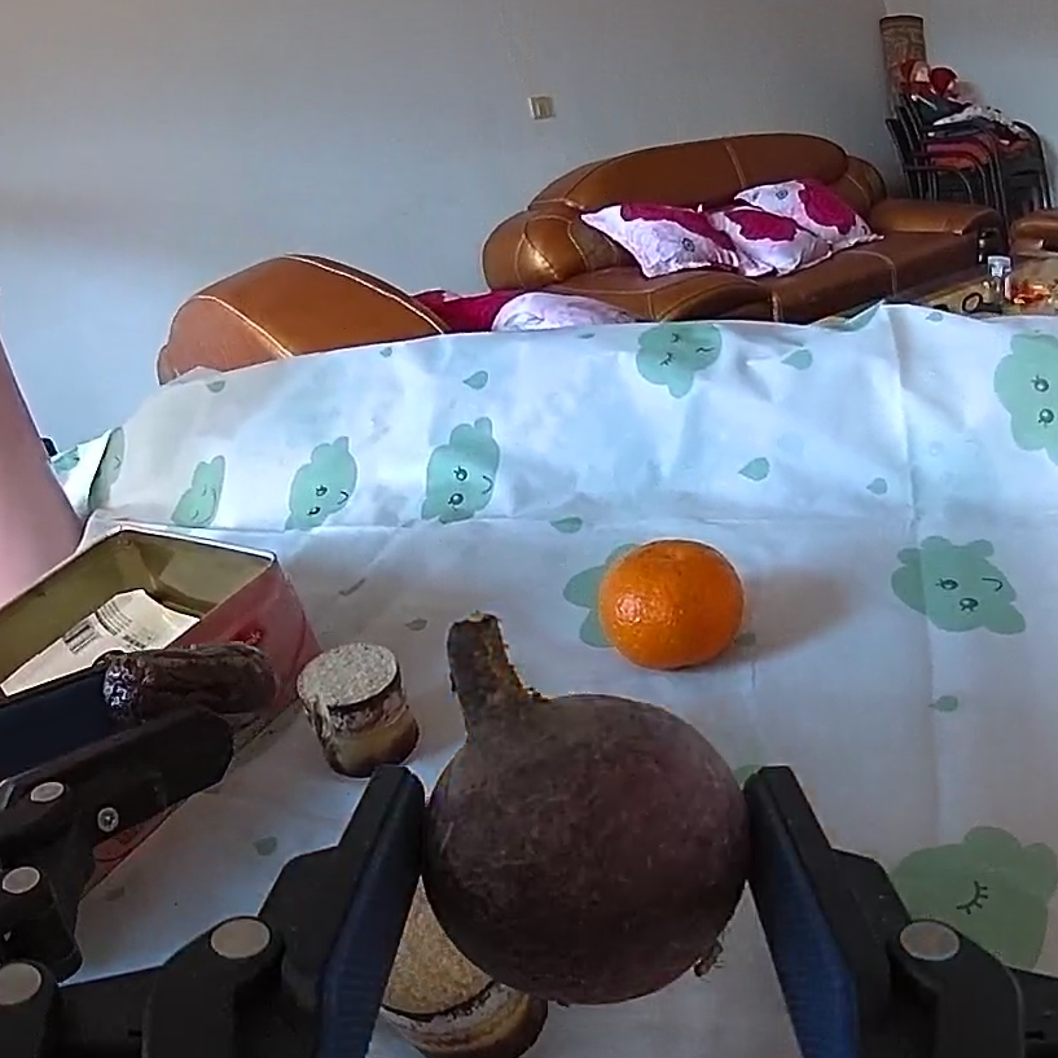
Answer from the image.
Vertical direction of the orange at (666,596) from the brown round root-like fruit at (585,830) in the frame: up
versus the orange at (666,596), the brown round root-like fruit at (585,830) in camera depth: closer
